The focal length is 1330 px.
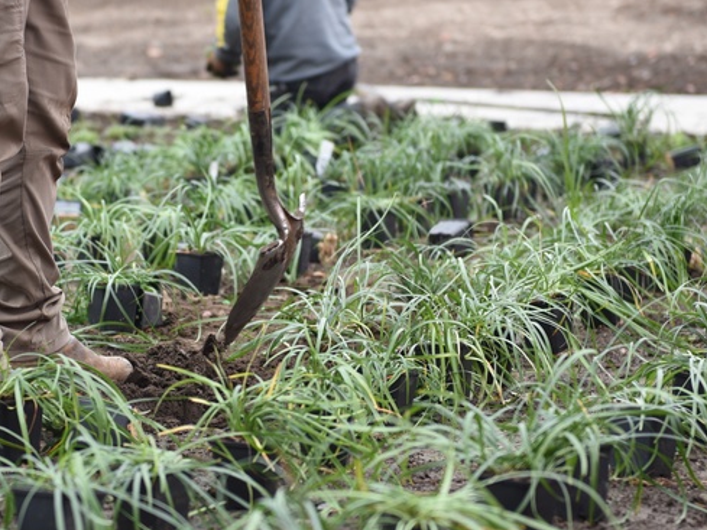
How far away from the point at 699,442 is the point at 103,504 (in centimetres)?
134

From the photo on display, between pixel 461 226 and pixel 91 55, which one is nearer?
pixel 461 226

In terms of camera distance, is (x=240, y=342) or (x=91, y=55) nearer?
(x=240, y=342)

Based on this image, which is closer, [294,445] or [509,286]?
[294,445]

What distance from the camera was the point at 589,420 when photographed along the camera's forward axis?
261cm

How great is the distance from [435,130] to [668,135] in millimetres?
1230

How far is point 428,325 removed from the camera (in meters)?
3.33

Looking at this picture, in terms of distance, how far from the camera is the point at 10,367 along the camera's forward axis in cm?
298

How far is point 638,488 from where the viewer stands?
2.75 meters

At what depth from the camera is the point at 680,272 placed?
4.06 m

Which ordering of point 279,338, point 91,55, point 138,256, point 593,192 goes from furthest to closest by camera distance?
point 91,55 → point 593,192 → point 138,256 → point 279,338

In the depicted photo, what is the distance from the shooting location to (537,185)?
5438 mm

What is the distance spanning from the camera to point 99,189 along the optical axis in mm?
4992

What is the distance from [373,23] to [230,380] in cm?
986

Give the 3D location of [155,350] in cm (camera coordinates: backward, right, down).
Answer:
(-361, -54, 23)

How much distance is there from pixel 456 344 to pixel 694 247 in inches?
54.1

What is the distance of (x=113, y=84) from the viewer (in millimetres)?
9329

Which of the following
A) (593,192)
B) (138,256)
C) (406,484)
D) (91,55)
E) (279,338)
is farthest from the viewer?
(91,55)

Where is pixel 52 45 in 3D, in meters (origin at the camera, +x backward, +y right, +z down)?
(-3.23, -0.74, -0.54)

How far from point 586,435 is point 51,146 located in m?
1.51

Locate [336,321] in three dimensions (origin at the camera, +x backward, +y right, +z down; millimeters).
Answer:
(-3520, -47, 149)

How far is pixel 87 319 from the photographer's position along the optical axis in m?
3.79

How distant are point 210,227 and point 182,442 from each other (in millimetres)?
1634
